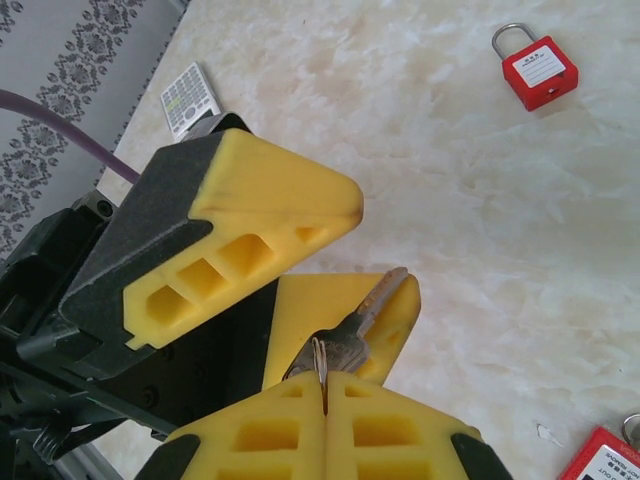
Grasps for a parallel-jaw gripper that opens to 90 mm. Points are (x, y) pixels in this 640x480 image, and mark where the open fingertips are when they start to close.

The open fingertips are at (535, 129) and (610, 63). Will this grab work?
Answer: No

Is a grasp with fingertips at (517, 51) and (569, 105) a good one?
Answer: Yes

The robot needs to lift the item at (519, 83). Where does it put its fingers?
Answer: [[501, 99], [577, 57]]

